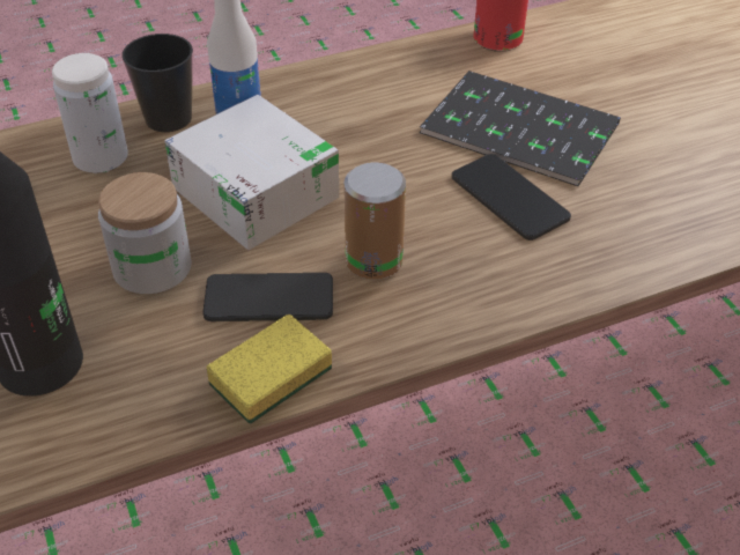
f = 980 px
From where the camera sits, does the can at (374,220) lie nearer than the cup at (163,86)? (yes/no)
Yes.
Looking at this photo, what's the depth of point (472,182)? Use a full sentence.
Point (472,182) sits 1.22 m from the camera.
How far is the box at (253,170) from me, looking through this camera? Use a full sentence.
The box at (253,170) lies at roughly 1.13 m from the camera.
